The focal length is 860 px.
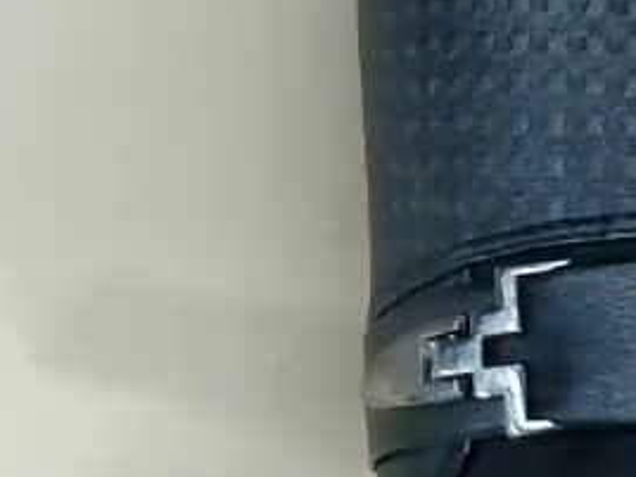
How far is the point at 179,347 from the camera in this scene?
206mm

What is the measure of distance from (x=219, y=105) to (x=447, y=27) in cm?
6.7

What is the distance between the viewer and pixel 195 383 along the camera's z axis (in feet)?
0.691

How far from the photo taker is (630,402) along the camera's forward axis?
103 mm

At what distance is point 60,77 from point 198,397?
0.282 feet

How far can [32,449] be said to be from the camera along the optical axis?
223 mm

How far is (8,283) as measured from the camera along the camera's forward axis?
0.201 m

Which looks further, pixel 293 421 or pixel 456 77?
pixel 293 421

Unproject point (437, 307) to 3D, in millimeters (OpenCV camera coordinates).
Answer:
(17, 10, 122)

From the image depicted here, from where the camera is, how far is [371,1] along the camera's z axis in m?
0.138

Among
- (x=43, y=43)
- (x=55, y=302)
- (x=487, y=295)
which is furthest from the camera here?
(x=55, y=302)

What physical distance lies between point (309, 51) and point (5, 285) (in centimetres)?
9.2

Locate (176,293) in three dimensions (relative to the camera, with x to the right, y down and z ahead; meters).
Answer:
(-0.033, 0.012, 0.200)

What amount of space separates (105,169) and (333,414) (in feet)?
0.270

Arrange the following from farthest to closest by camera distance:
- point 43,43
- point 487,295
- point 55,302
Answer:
point 55,302
point 43,43
point 487,295

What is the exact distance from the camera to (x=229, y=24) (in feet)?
0.561

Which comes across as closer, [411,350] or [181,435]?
[411,350]

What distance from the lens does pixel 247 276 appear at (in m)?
0.197

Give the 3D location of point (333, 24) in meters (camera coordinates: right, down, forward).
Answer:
(0.002, -0.043, 0.170)

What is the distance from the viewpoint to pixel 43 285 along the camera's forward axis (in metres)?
0.200

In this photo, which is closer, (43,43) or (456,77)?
(456,77)

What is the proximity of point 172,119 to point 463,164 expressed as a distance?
8.0 cm

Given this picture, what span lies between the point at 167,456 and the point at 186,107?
3.76 inches
